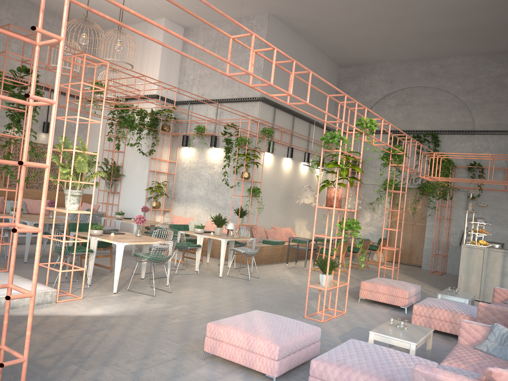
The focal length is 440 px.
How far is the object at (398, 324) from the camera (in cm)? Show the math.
Edges: (389, 322), (407, 325)
Physical size: about 21.3 cm
Size in pixels = sqrt((407 - 389)^2 + (325 - 322)^2) = 18 px
Depth = focal length * physical size / size in pixels = 440 * 21.3 / 18 = 520.7 cm
